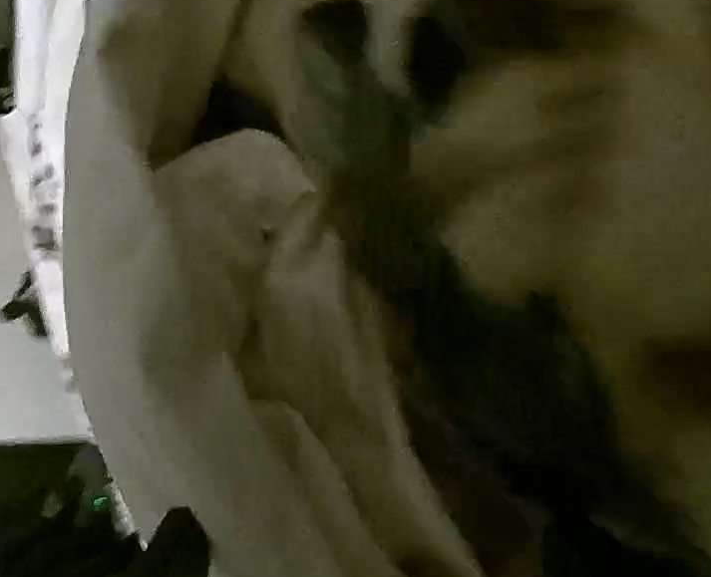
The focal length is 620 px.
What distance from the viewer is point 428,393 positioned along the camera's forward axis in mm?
112

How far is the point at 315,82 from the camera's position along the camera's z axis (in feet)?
0.387

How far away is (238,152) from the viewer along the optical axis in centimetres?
12.4

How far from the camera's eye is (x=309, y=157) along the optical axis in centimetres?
12.6

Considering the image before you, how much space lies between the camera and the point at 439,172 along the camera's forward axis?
9.6 cm

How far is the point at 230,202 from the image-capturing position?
125 mm

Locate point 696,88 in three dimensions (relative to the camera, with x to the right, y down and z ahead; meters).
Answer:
(0.037, -0.023, 0.058)

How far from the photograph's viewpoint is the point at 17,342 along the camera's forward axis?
1.798 m

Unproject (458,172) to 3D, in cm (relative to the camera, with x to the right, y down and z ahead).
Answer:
(1.6, -1.8, 9.3)

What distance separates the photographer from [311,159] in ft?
0.412

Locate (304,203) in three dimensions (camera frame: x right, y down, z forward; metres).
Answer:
(-0.010, -0.017, 0.121)

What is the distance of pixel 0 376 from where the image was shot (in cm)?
173.8
